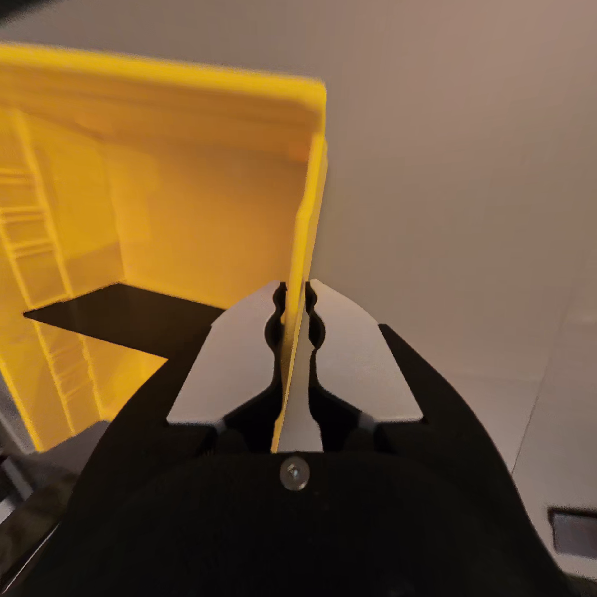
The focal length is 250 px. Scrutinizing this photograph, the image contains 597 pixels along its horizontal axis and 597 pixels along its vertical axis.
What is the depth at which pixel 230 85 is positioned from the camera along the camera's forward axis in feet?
0.291

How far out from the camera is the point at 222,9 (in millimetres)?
152

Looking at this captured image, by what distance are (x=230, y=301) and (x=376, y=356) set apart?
0.172 meters

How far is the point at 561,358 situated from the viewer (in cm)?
19.1

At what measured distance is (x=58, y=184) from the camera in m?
0.182

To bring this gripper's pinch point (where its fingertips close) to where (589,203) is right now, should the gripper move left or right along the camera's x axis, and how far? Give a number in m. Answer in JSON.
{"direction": "right", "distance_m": 0.170}

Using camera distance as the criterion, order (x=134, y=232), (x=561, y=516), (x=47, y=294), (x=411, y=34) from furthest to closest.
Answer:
1. (x=561, y=516)
2. (x=134, y=232)
3. (x=47, y=294)
4. (x=411, y=34)

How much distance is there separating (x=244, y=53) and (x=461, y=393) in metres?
0.298

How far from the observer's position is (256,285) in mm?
219

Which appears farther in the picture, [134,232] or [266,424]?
[134,232]

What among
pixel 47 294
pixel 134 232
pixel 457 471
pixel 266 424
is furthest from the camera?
pixel 134 232

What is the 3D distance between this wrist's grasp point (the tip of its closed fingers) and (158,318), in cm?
12.6

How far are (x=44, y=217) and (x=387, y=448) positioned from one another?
0.254 m

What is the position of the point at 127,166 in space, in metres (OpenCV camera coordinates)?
(-0.138, -0.107, 0.202)

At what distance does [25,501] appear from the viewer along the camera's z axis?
0.530 m

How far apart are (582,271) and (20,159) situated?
0.370 metres

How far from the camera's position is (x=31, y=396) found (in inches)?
7.97

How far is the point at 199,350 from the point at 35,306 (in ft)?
0.633

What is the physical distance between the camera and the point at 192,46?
0.536ft

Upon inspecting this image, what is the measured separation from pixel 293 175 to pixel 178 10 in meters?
0.121

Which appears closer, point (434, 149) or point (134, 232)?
point (434, 149)

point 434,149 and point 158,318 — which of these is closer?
point 434,149

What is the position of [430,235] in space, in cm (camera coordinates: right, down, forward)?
(9.2, -4.3, 17.3)

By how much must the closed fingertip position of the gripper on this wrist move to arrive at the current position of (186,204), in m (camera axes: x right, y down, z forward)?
(-0.090, -0.070, 0.059)

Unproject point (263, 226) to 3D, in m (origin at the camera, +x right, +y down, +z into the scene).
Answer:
(-0.028, -0.056, 0.197)

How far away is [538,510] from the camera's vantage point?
0.878 feet

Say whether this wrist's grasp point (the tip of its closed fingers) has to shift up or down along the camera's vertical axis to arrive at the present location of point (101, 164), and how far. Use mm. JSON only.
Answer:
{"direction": "up", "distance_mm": 102}
